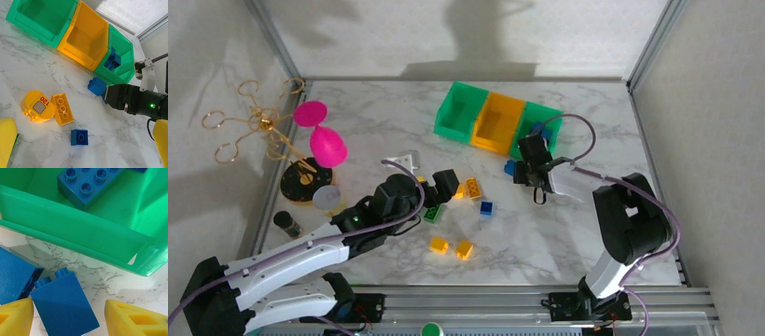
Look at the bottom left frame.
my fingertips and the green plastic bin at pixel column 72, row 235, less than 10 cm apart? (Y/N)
Y

